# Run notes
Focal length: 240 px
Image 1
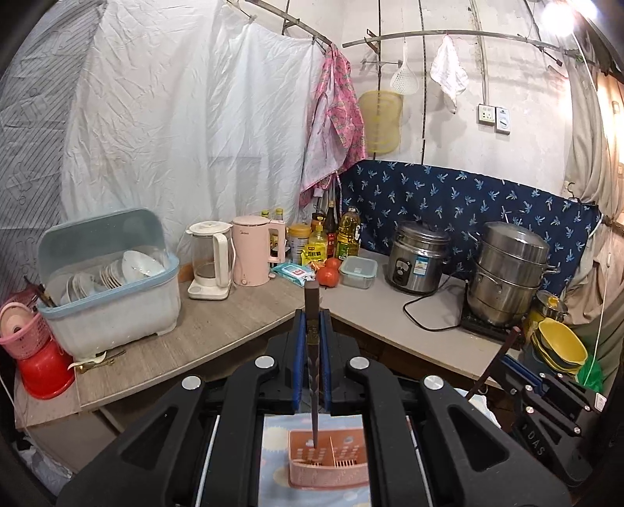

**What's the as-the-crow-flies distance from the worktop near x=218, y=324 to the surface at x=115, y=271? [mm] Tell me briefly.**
~347mm

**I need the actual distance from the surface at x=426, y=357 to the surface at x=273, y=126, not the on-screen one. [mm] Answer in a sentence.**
It's about 1045mm.

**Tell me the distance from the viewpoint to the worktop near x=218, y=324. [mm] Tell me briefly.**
618mm or so.

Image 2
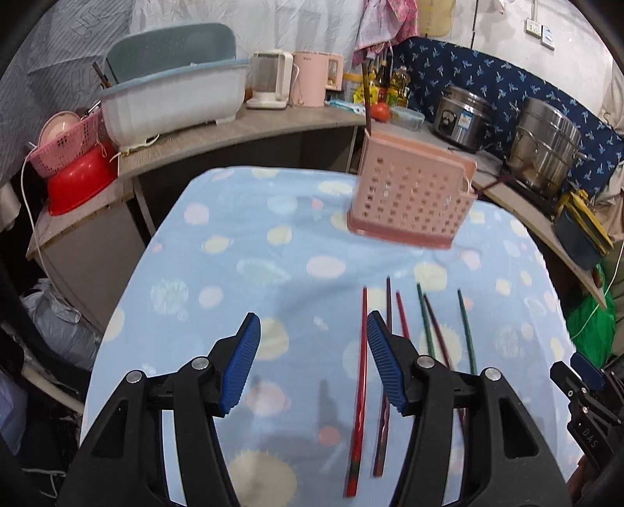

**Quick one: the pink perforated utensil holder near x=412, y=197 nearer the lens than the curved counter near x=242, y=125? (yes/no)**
Yes

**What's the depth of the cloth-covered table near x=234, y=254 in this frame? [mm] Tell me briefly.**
Estimated at 309mm.

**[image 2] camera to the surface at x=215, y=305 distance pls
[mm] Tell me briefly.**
Somewhere near 253mm.

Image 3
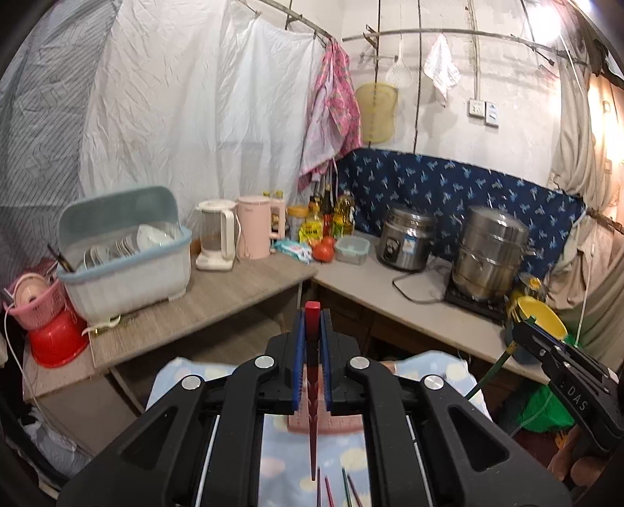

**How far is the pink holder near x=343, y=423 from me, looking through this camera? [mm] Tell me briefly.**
Somewhere near 356mm.

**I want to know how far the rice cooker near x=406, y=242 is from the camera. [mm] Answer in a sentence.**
It's about 949mm away.

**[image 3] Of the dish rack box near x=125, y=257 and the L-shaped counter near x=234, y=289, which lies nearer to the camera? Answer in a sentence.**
The dish rack box is closer.

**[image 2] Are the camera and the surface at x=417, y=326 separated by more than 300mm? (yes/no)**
No

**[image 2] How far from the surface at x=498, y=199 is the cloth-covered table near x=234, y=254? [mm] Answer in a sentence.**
I get 693mm.

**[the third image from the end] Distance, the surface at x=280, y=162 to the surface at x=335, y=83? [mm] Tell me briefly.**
Around 582mm.

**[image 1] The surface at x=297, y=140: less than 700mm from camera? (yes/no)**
No

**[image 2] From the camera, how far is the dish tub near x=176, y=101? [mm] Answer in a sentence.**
That's 413mm.

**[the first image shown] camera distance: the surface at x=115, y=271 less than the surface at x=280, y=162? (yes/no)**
Yes

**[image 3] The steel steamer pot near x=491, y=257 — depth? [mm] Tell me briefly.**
Approximately 651mm.

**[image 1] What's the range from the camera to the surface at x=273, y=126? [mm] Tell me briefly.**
About 935mm from the camera.

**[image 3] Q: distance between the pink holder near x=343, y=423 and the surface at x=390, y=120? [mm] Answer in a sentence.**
The distance is about 1428mm.

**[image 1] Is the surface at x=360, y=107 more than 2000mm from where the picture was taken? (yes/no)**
No

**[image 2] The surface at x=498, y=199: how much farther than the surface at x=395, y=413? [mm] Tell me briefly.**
Approximately 341mm.

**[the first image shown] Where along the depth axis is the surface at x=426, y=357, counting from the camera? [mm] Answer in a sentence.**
I'd say 583mm.

